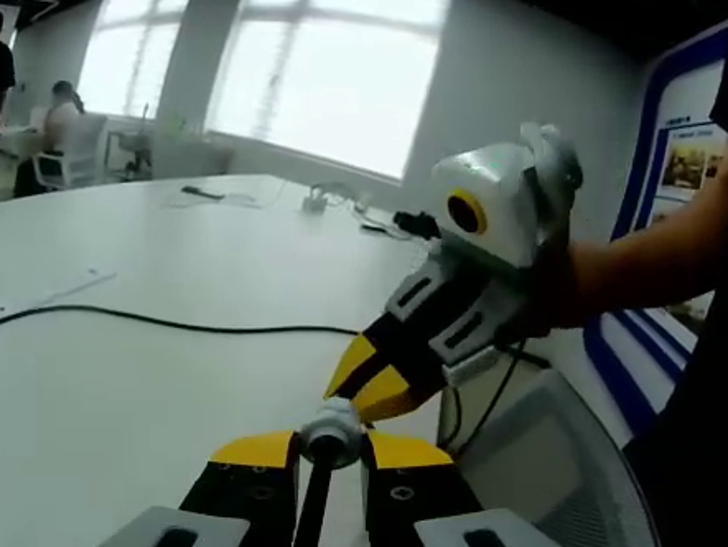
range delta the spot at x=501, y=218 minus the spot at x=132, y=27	-2.4 m
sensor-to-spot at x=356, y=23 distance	2.2 m
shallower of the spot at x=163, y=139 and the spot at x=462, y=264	The spot at x=462, y=264
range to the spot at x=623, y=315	1.6 m
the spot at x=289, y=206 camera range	1.4 m
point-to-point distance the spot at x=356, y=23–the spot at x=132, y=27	2.8 m
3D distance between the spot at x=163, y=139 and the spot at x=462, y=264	1.9 m
